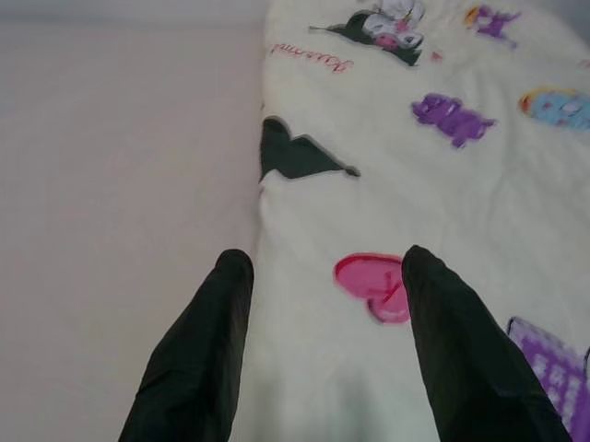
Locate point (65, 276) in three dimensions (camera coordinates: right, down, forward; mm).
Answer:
(-241, 58, 388)

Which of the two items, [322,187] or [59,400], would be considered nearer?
[59,400]

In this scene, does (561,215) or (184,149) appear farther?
(184,149)

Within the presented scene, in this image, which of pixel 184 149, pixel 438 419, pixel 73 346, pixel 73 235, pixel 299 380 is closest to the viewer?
pixel 438 419

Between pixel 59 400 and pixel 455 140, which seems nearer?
pixel 59 400

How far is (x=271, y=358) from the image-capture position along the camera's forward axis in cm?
28.2

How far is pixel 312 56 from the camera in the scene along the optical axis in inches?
24.34

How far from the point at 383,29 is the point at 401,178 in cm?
43.7

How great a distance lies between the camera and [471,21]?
75.6 centimetres

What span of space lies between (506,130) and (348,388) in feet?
1.332

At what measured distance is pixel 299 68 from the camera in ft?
1.926

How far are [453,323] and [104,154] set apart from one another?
54.6cm

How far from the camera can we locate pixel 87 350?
338 mm

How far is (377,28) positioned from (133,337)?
0.672 meters

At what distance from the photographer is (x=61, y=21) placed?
854 millimetres

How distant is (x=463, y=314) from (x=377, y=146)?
0.400 meters

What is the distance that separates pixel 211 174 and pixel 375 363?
12.41 inches

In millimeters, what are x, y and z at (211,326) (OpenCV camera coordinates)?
(-16, 20, 69)

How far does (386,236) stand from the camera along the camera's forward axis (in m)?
0.357

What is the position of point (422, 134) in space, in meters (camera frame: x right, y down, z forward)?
(0.158, -0.109, 0.476)

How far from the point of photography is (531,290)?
32.0 cm

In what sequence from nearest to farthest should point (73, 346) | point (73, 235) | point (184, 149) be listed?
point (73, 346) → point (73, 235) → point (184, 149)

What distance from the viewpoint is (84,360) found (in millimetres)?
332
